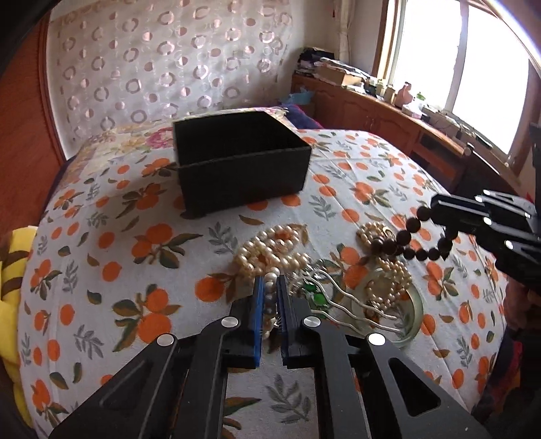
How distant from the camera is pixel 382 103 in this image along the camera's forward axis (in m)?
1.139

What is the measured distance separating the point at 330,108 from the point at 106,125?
2096mm

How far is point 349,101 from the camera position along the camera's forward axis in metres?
1.340

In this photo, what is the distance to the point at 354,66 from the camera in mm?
1470

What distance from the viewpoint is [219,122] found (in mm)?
244

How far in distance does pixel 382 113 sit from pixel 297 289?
59.35 inches

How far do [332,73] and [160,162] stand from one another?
1820 millimetres

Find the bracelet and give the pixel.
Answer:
(404, 238)

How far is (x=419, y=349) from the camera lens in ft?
0.384

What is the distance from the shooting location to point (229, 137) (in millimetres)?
262

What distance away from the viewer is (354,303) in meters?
0.147

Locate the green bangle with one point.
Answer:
(414, 316)

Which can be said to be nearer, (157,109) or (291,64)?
(157,109)

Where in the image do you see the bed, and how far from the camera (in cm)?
(101, 270), 14.0 cm

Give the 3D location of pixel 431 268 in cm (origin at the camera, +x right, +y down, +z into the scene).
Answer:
(17.5, 4.2, 17.3)

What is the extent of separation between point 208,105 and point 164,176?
1946 mm

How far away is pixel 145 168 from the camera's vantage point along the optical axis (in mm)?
245

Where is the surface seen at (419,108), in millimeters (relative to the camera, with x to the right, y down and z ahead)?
(1120, -916, 1060)

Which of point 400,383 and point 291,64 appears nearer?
point 400,383

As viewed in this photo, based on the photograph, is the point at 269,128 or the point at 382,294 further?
the point at 269,128

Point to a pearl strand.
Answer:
(269, 297)
